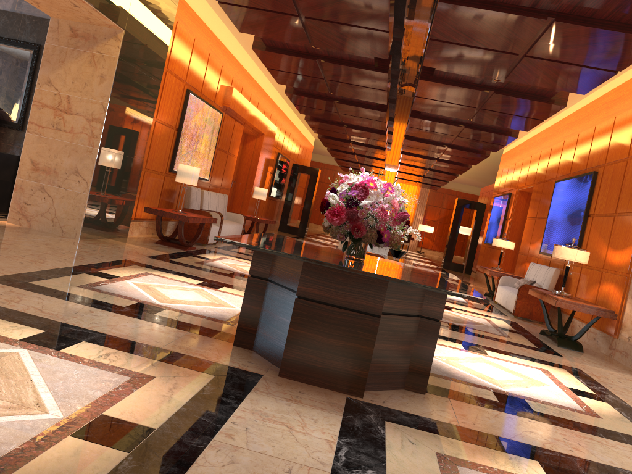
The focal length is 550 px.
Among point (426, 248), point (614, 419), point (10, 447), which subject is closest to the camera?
point (10, 447)

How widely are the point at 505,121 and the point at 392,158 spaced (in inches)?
626

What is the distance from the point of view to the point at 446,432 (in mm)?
2948

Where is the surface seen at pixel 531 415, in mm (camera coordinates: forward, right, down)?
(3631, 1428, 1327)

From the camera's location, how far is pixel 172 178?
9652 millimetres

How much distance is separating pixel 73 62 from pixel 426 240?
25.3m

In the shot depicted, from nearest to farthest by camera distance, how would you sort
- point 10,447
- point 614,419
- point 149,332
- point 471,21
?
point 10,447 < point 149,332 < point 614,419 < point 471,21

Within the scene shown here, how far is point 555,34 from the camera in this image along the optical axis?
18.1ft

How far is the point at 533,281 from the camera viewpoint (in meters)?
9.61

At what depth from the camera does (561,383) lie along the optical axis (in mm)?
4798

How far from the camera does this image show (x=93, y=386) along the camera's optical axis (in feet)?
8.32

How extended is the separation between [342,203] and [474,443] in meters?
1.66

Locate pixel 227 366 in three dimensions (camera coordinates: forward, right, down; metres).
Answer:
(3.25, -0.53, 0.90)

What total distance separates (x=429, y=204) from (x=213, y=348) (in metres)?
27.7

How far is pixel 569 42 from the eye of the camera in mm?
5667

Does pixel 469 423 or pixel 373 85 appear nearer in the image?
pixel 469 423

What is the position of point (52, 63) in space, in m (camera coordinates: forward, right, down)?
(7.10, -3.42, -1.97)

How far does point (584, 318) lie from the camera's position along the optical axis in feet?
26.1

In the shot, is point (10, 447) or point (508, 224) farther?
point (508, 224)

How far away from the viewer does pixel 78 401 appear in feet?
7.70

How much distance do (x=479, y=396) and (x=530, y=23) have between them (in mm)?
3670

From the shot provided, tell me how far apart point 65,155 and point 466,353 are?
543 centimetres

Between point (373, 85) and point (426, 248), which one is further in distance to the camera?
point (426, 248)
